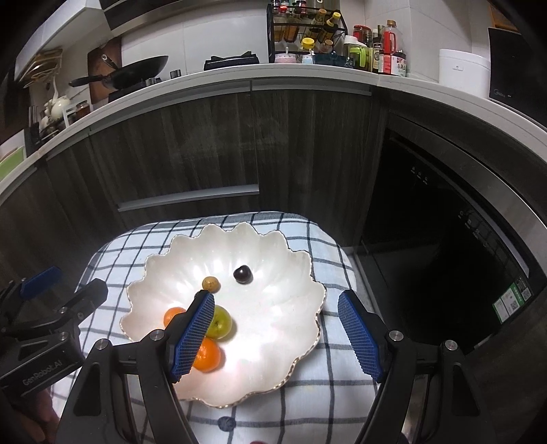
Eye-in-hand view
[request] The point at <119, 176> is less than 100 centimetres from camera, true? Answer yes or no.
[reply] Yes.
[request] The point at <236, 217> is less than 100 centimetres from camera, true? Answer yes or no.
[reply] Yes.
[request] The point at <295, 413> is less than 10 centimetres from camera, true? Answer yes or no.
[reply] No.
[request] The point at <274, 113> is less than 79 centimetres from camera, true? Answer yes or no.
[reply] Yes.
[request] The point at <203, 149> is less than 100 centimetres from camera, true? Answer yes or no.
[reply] Yes.
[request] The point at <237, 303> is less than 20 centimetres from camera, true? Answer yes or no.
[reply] No.
